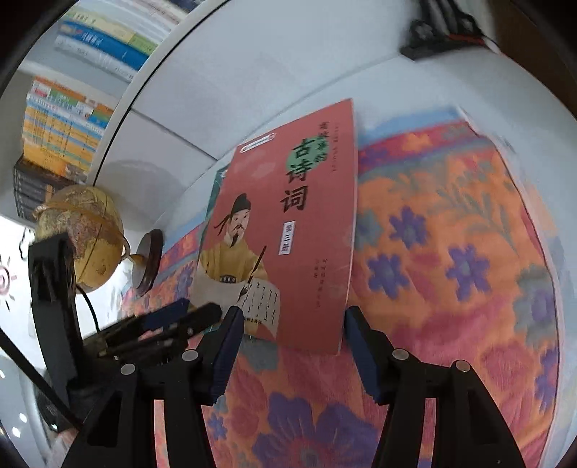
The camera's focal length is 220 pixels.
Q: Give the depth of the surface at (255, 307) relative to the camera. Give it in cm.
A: ~16.3cm
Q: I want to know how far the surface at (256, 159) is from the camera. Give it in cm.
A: ~22.6cm
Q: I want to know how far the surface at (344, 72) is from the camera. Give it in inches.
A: ~8.4in
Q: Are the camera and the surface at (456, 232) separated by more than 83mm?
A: yes
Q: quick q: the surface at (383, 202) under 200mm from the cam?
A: yes
